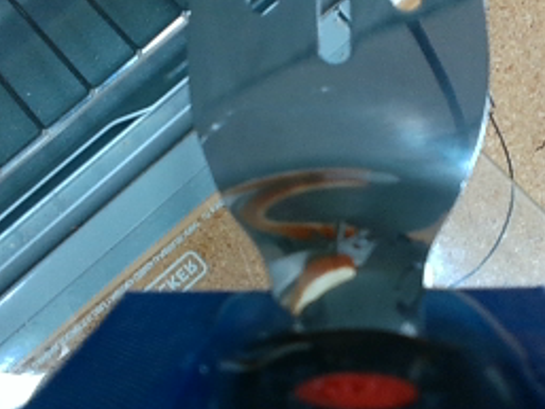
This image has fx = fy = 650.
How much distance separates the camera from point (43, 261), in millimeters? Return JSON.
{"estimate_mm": 247}
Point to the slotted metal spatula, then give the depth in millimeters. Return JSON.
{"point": [338, 96], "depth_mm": 100}
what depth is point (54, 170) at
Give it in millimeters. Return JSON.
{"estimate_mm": 231}
